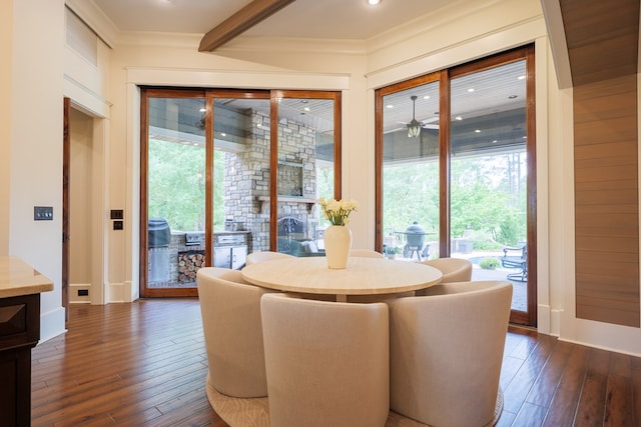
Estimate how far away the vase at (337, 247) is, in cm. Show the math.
Opposite edges: (337, 225), (337, 269)
True span: about 29.7 cm
Span in pixels = 269 - 225 = 44 px
Focal length: about 330 px
Depth = focal length * true span / span in pixels = 330 * 29.7 / 44 = 222.8 cm
